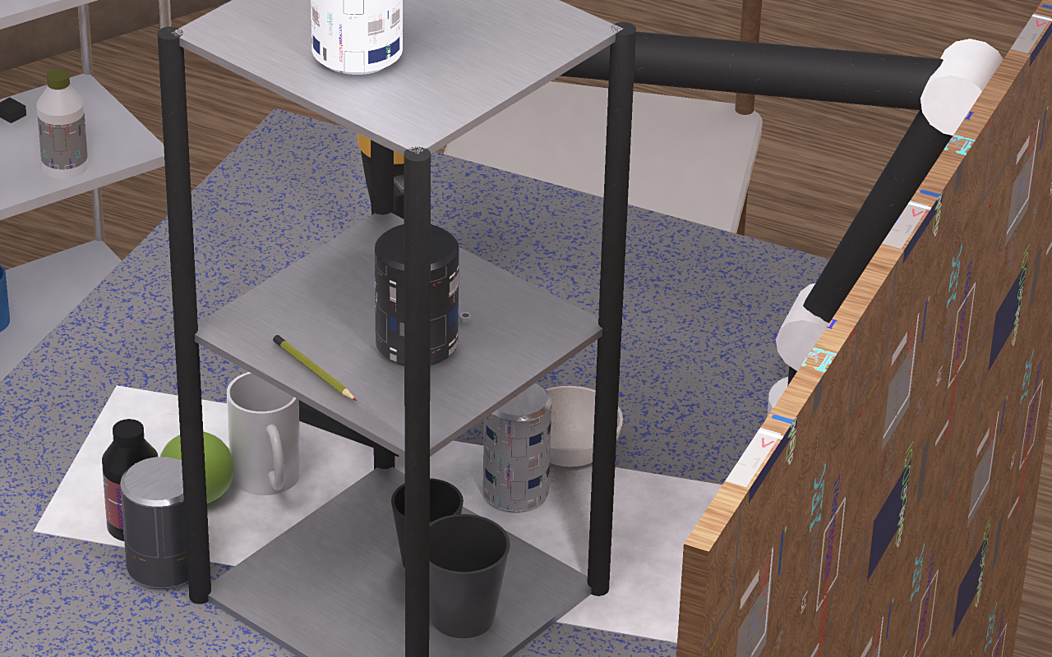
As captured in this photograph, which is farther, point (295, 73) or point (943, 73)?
point (943, 73)

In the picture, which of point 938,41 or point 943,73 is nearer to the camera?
point 943,73

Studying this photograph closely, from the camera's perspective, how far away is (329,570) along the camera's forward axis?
3034 mm

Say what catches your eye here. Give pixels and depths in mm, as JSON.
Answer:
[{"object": "can", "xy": [394, 294], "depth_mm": 2740}]

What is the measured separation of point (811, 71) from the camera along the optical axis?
2.988m

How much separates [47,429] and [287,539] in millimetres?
315

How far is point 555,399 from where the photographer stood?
3.224m

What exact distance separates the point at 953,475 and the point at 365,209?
816 millimetres

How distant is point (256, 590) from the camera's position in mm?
3008

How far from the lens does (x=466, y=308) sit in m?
2.859

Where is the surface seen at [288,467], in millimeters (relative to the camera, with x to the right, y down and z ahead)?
(-237, 139, 3130)

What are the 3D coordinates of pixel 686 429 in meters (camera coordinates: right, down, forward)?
(0.166, 0.105, 3.239)

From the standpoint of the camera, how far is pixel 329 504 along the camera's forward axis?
3.115m

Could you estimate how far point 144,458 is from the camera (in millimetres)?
3030

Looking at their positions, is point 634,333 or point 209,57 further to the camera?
point 634,333

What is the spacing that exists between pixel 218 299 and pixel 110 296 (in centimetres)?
11.7

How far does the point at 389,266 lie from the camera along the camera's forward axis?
2726 mm

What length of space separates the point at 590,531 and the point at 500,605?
11.3 cm
